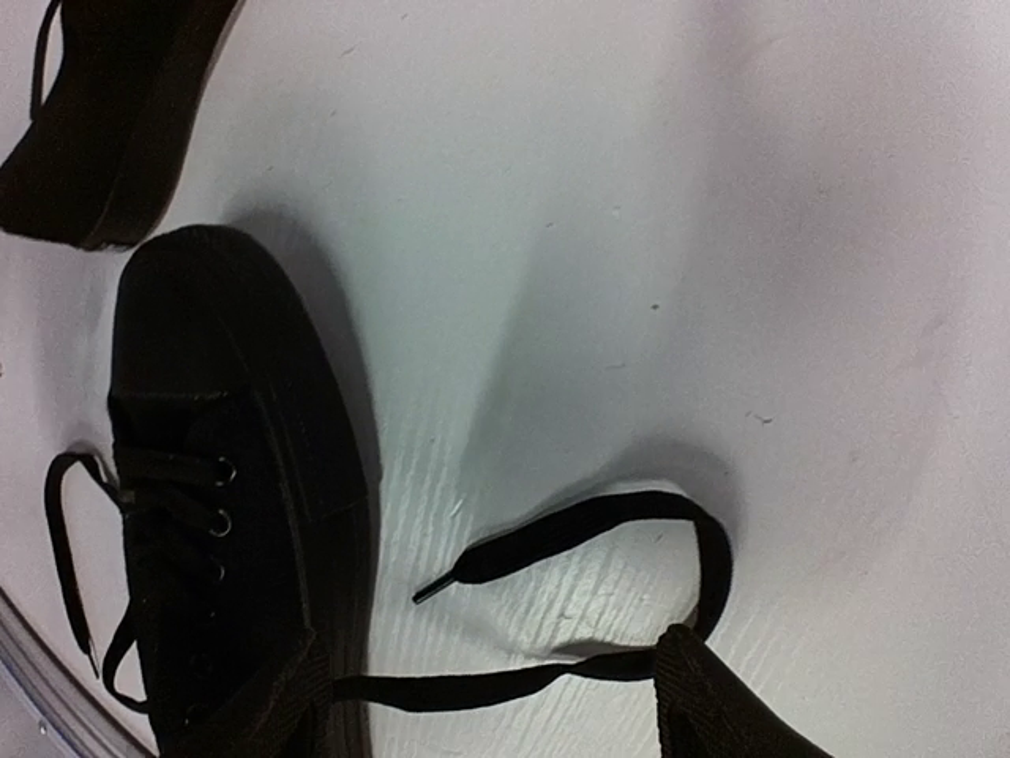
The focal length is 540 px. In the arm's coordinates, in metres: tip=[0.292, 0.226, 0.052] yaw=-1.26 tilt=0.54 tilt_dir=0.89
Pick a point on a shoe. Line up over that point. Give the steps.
Shoe: at (89, 177)
Where the gripper would land: (562, 558)
Gap right in the image ≈ -0.163 m
Gap up in the image ≈ 0.126 m
Image right, in the arm's axes = (cos(yaw), sin(yaw)) = (cos(-1.26), sin(-1.26)) = (0.306, -0.952)
Image up, in the arm's axes = (-sin(yaw), cos(yaw)) = (0.952, 0.306)
Move = gap right × image right + gap up × image up = -0.163 × (0.306, -0.952) + 0.126 × (0.952, 0.306) = (0.070, 0.194) m
Target = tip + move = (0.292, 0.226) + (0.070, 0.194) = (0.362, 0.420) m
Length of the move = √(0.070² + 0.194²) = 0.206 m
Already lined up (within 0.02 m)? 0.206 ≥ 0.02, so no
